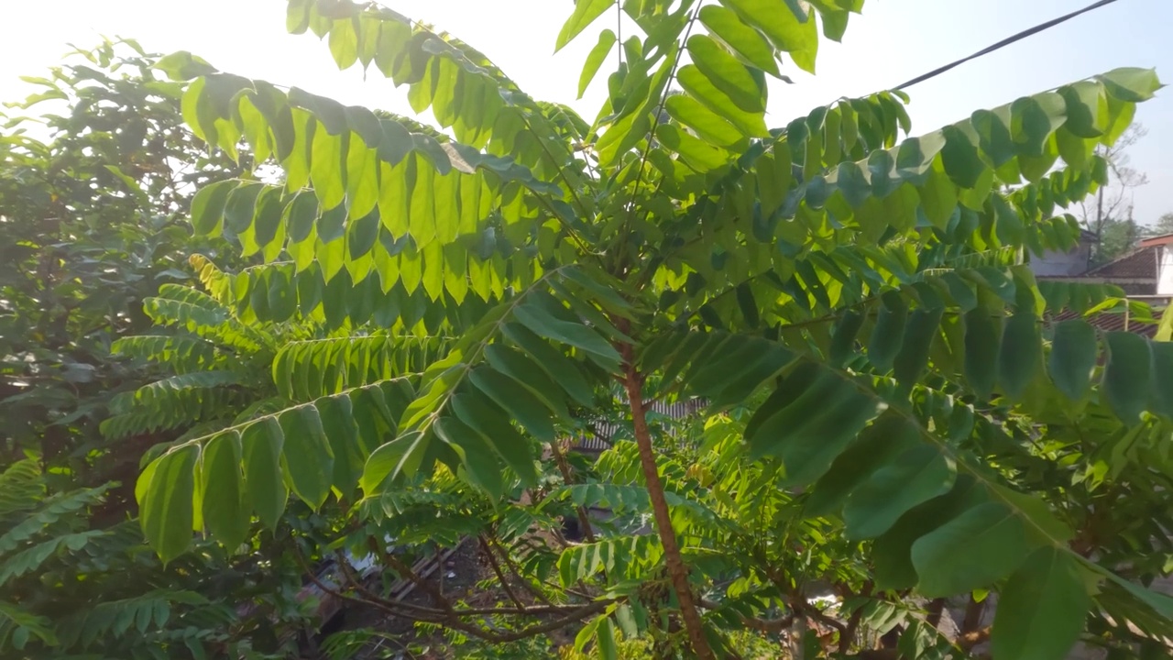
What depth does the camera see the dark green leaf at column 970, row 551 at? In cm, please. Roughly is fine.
50
